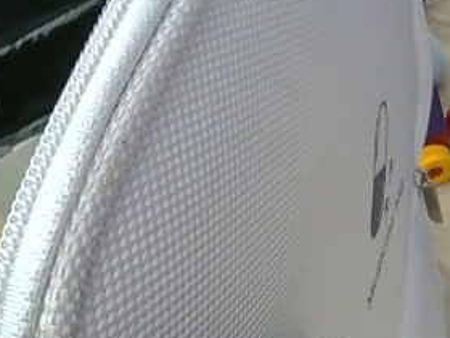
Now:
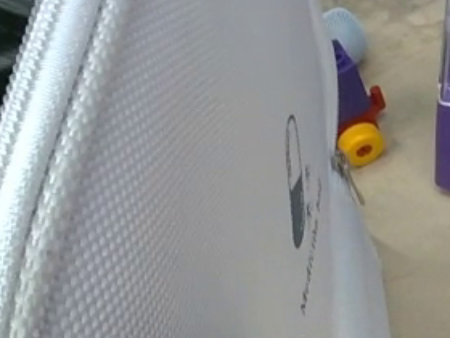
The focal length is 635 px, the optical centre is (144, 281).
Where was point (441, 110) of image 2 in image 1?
out of view
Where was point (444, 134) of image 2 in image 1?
out of view
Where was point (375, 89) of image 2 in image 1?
out of view
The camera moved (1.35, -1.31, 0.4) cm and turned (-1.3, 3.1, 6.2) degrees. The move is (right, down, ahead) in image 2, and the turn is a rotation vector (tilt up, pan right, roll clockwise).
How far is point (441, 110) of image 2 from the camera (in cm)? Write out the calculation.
Match in image 1: out of view, so can't triangulate
Estimated depth ≈ 33.1 cm
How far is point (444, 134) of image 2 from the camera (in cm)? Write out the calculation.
Match in image 1: out of view, so can't triangulate
Estimated depth ≈ 34.1 cm
